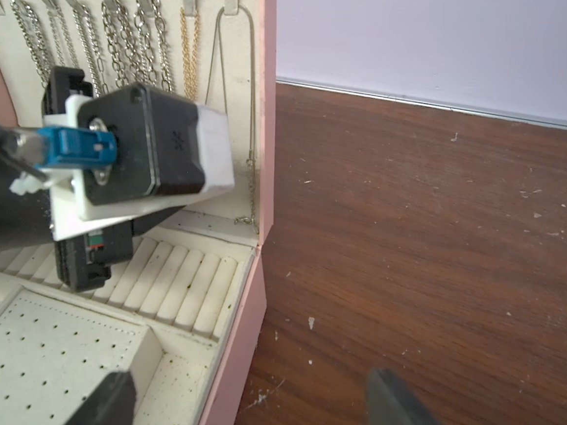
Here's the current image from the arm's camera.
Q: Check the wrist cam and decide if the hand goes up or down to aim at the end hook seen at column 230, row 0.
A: up
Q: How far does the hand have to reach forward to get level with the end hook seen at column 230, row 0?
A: 135mm
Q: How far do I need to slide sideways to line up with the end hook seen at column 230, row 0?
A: 5mm left
